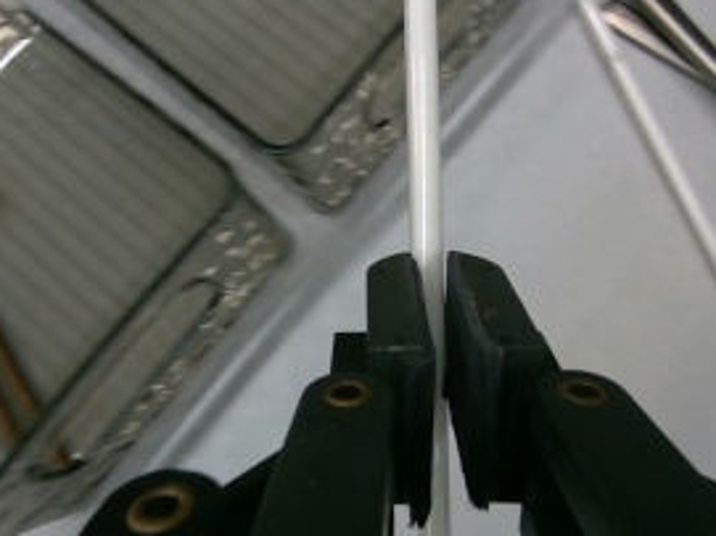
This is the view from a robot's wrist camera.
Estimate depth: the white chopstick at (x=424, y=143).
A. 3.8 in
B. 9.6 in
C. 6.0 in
A.
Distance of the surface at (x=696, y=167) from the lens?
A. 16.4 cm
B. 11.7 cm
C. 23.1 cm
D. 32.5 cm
C.
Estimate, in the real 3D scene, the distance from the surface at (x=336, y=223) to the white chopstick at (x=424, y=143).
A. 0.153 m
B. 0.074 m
A.
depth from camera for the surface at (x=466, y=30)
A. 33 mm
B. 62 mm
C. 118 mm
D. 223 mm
D.
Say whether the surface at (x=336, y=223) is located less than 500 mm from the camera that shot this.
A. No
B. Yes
B.
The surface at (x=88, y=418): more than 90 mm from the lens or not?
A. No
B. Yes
B.
